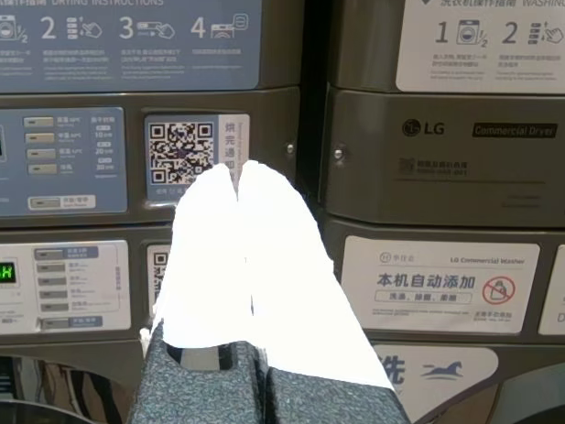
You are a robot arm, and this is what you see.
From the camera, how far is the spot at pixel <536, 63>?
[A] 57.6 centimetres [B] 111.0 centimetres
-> A
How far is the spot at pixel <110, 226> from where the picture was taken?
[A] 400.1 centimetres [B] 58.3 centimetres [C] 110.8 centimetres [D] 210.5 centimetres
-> B
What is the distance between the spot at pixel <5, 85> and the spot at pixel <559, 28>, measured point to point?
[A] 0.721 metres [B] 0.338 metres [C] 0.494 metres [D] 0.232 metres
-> C
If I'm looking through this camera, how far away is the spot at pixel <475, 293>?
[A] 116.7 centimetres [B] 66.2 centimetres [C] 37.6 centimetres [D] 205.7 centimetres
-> B
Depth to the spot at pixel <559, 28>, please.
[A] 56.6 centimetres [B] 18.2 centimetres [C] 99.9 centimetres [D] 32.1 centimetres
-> A
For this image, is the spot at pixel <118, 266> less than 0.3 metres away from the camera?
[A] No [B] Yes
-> A
